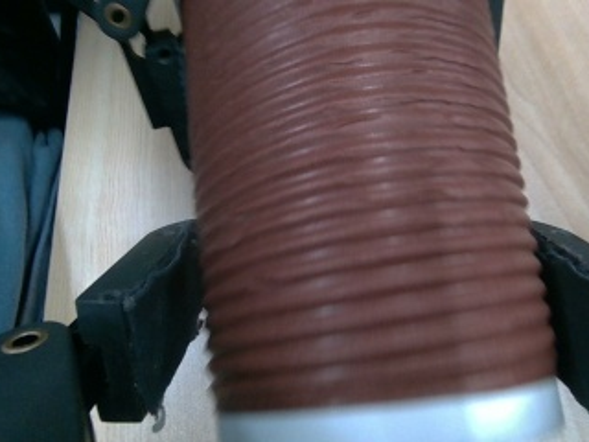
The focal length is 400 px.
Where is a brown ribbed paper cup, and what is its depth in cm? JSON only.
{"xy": [380, 343], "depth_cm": 5.4}
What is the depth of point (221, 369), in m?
0.066
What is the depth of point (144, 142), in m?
0.223
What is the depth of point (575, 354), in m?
0.072
